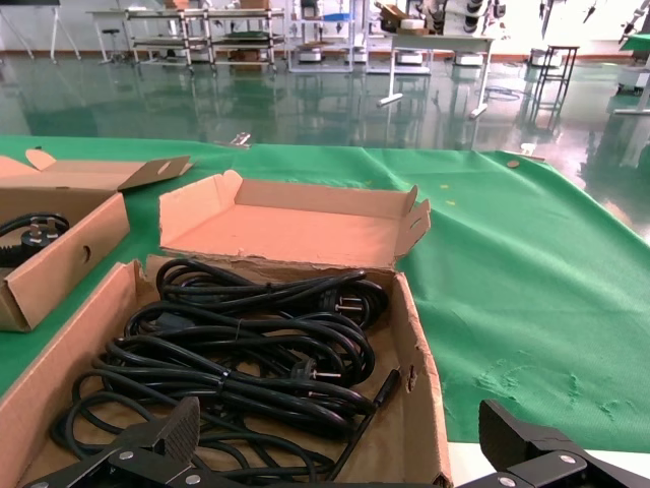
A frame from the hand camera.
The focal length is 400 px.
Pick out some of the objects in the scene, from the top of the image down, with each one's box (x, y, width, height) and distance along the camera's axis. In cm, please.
metal shelf cart: [286, 0, 70, 73]; 548.4 cm
metal shelf cart: [362, 0, 72, 75]; 524.6 cm
metal shelf cart: [208, 8, 77, 64]; 550.7 cm
metal shelf cart: [126, 9, 88, 63]; 544.3 cm
white table: [378, 35, 117, 83]; 356.3 cm
black stool: [539, 45, 40, 41]; 447.9 cm
open cardboard box: [0, 149, 190, 182]; 46.8 cm
open cardboard box: [0, 171, 451, 317]; 46.4 cm
coiled black power cable: [0, 212, 70, 55]; 41.4 cm
coiled black power cable: [52, 259, 336, 226]; 29.4 cm

